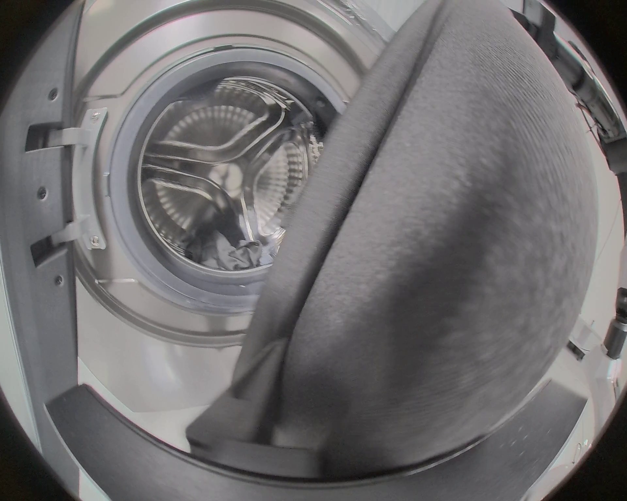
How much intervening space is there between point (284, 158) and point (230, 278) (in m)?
0.392

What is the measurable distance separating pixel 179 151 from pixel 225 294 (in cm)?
35.7

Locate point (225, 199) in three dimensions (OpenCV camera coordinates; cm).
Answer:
(-23.3, -13.1, 40.6)

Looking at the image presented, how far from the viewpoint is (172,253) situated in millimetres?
197

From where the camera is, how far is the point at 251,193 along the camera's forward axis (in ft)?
1.430

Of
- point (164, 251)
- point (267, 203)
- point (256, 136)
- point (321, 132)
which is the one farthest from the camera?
point (267, 203)

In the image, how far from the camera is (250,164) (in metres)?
0.399

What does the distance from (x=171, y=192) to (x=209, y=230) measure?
0.452ft

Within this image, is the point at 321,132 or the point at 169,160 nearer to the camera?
the point at 321,132

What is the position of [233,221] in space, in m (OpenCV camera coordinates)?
(-0.224, -0.076, 0.443)

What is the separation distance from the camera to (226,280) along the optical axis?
0.244 metres

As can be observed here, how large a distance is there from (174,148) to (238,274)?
0.338 metres

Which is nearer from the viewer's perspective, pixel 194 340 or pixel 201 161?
pixel 194 340

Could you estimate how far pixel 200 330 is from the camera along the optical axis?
0.626 feet

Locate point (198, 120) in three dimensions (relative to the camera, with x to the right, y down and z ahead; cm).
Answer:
(-27.7, -30.8, 29.4)

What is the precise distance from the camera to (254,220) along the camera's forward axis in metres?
0.480

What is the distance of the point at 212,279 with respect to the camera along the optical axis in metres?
0.227

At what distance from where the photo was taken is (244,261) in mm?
365

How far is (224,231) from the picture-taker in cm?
41.7

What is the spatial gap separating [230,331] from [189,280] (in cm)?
9.8

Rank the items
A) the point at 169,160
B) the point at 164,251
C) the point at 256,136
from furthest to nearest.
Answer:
the point at 256,136
the point at 169,160
the point at 164,251

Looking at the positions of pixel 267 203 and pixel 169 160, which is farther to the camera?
pixel 267 203

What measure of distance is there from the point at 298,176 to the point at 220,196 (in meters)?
0.245
